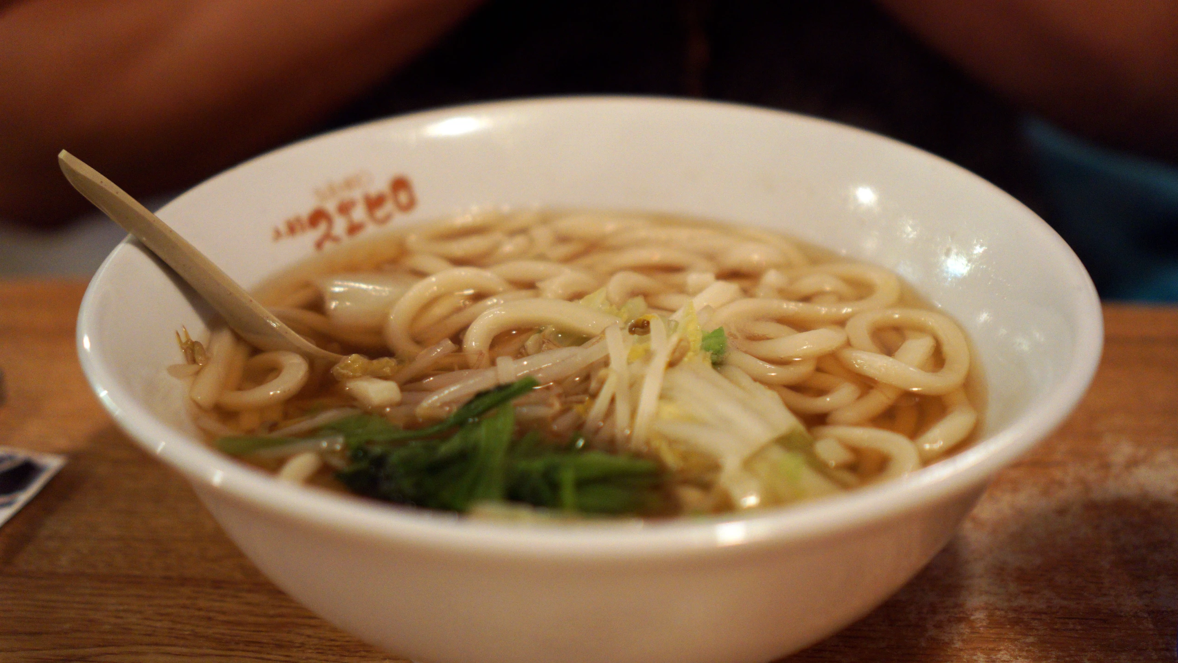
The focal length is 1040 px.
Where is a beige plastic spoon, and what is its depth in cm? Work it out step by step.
Pixel: (188, 263)
Endpoints: (58, 157), (338, 359)
Apparent size = √((338 − 58)² + (359 − 157)²) = 345 px
True size ≈ 8.8 cm
Distance from the camera = focal length × true size / apparent size = 1040 × 8.8 / 345 = 26.5 cm
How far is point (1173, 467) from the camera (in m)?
0.29
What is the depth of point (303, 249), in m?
0.33
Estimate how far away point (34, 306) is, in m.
0.38
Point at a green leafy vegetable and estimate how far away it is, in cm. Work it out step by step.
Pixel: (491, 463)
Endpoints: (324, 427), (661, 482)
Apparent size = √((661 − 324)² + (482 − 427)²) = 341 px
True size ≈ 7.5 cm
Distance from the camera = focal length × true size / apparent size = 1040 × 7.5 / 341 = 22.9 cm
